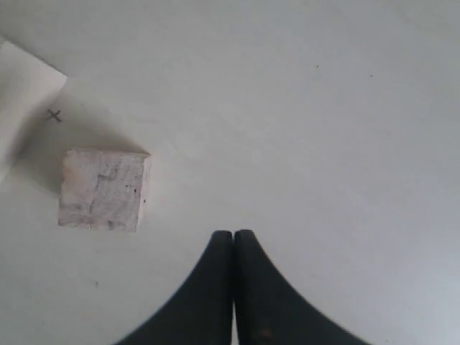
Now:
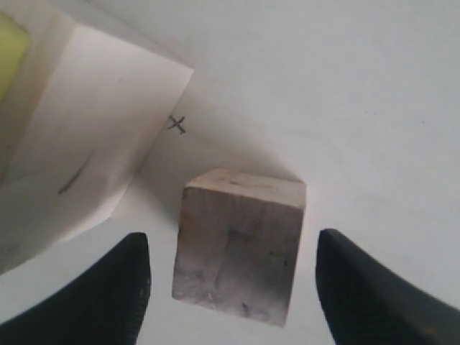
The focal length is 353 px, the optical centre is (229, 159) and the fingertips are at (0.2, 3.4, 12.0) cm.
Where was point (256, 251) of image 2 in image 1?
[116, 186]
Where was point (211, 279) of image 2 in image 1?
[86, 208]
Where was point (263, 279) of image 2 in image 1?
[121, 203]
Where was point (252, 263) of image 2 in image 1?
[114, 194]
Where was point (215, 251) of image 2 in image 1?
[88, 190]
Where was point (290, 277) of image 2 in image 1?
[138, 199]
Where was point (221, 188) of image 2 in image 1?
[91, 149]
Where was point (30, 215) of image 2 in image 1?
out of view
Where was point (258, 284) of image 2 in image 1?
[118, 206]
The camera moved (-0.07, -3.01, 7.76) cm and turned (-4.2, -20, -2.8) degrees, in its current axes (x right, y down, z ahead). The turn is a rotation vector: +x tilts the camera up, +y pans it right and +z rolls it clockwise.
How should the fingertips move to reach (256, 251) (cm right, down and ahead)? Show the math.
Same point in image 1: (116, 186)
Lens distortion: small
Corrected for the turn = (116, 186) rotated by (4.2, 20, 2.8) degrees = (242, 157)
Disparity in y = 157 - 251 = -94 px
Pixels from centre = 157 - 159 = -2 px
Depth = (focal length * move down - pixels from centre * move ahead) / disparity = (353 * (-3.01) - (-2) * 7.76) / (-94) = (-1062.53 - (-15.52)) / (-94) = -1047.01 / (-94) = 11.1 cm
Right of the camera = (x - centre x) * depth / focal length = (256 - 229) * 11.1 / 353 = 0.8 cm
Down from the camera = (y - centre y) * depth / focal length = (251 - 159) * 11.1 / 353 = 2.9 cm
Offset = (right, down, depth) - fingertips = (0.8, 2.9, 11.1) - (0.2, 3.4, 12.0) = (0.6, -0.5, -0.9) cm
Between the fingers? yes
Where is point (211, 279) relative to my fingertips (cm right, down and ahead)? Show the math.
Same point in image 1: (86, 208)
Lens distortion: small
Corrected for the turn = (86, 208) rotated by (4.2, 20, 2.8) degrees = (215, 175)
Disparity in y = 175 - 279 = -104 px
Pixels from centre = 175 - 159 = 16 px
Depth = (focal length * move down - pixels from centre * move ahead) / disparity = (353 * (-3.01) - 16 * 7.76) / (-104) = (-1062.53 - 124.16) / (-104) = -1186.69 / (-104) = 11.4 cm
Right of the camera = (x - centre x) * depth / focal length = (211 - 229) * 11.4 / 353 = -0.6 cm
Down from the camera = (y - centre y) * depth / focal length = (279 - 159) * 11.4 / 353 = 3.9 cm
Offset = (right, down, depth) - fingertips = (-0.6, 3.9, 11.4) - (0.2, 3.4, 12.0) = (-0.8, 0.5, -0.6) cm
Between the fingers? yes
